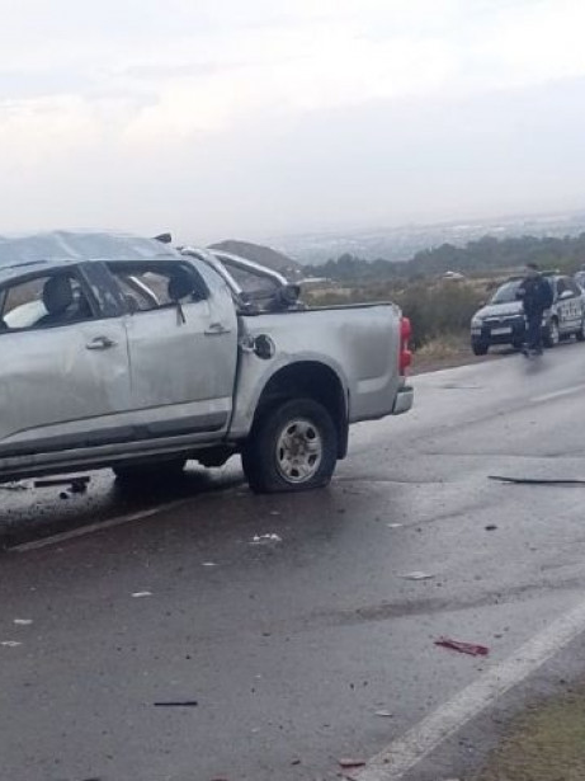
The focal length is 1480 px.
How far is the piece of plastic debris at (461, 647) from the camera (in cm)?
666.0
